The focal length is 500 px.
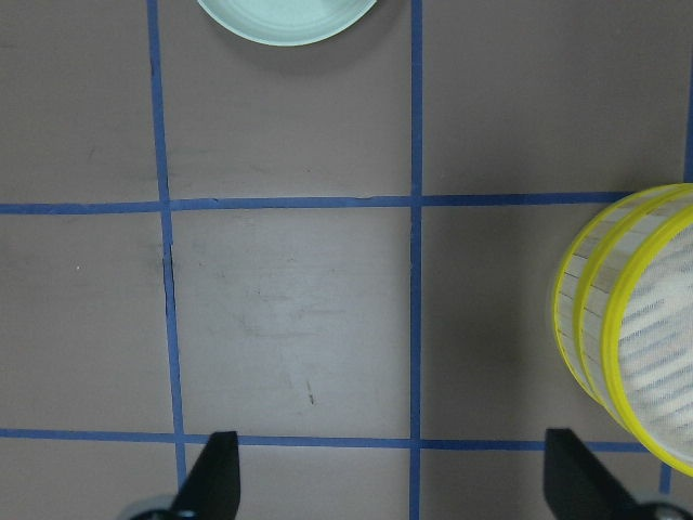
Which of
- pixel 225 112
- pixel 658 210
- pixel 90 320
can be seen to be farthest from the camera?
pixel 90 320

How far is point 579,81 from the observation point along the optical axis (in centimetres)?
43.9

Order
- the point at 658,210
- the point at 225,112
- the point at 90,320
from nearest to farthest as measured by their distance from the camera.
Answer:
1. the point at 658,210
2. the point at 225,112
3. the point at 90,320

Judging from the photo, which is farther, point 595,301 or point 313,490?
point 313,490

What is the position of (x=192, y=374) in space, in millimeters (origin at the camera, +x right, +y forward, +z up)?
(-160, 503, -116)

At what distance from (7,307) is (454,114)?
1.580ft

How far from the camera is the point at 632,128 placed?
44.0cm

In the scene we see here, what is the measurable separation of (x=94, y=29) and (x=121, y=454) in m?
0.421

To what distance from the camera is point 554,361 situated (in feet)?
1.550

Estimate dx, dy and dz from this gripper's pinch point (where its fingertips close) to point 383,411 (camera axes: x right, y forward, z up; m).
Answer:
(0.020, 0.332, -0.091)

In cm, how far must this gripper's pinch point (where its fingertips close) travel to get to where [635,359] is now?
30.0

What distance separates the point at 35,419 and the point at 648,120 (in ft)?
2.179

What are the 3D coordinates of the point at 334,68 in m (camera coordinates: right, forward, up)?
(-0.016, 0.453, 0.172)

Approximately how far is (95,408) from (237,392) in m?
0.152

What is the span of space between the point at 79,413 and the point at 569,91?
56.9cm

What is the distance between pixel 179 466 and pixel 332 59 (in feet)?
1.415

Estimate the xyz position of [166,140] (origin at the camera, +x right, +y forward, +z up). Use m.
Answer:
(-0.175, 0.474, 0.113)

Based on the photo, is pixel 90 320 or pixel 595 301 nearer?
pixel 595 301

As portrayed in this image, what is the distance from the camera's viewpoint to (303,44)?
0.449 metres

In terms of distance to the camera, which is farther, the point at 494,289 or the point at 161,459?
the point at 161,459

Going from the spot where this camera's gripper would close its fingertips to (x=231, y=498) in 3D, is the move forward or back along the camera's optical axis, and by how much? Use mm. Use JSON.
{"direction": "back", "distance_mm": 23}

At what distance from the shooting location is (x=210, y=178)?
1.560 feet

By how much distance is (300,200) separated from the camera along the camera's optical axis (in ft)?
1.541

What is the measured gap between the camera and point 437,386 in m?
0.485

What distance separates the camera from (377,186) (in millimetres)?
465

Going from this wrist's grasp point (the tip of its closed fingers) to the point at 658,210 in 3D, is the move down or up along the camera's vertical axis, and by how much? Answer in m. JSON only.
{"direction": "up", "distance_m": 0.093}

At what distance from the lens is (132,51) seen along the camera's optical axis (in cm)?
46.5
